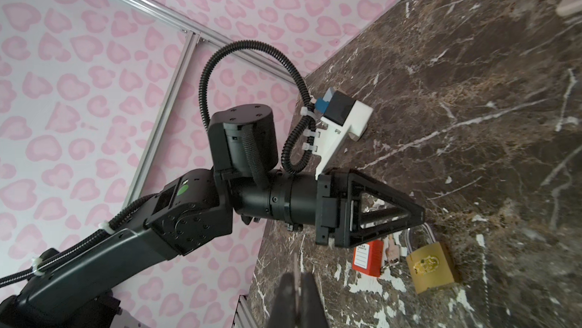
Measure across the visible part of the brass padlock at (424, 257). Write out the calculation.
Physical size ≈ 4.6 cm
Edge pixels: (407, 263), (447, 250)
Apparent size = √((447 − 407)² + (263 − 250)²) = 42 px
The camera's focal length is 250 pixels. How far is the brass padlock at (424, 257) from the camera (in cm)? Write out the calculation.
Distance from the camera = focal length × physical size ÷ apparent size = 250 × 4.6 ÷ 42 = 27.4 cm
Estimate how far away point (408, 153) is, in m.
0.358
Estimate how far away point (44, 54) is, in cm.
66.9
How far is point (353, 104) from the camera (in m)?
0.266
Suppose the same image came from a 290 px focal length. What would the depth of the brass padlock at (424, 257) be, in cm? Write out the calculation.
Distance from the camera = focal length × physical size ÷ apparent size = 290 × 4.6 ÷ 42 = 31.8 cm
